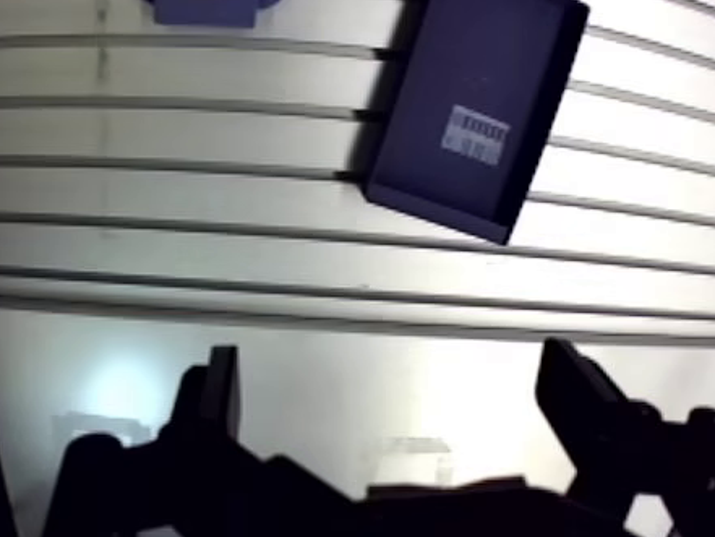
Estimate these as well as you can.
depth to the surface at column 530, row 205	52.2 cm
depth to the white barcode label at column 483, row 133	48.8 cm
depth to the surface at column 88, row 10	42.1 cm
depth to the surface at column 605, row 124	50.4 cm
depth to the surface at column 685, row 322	58.9 cm
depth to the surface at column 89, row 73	43.8 cm
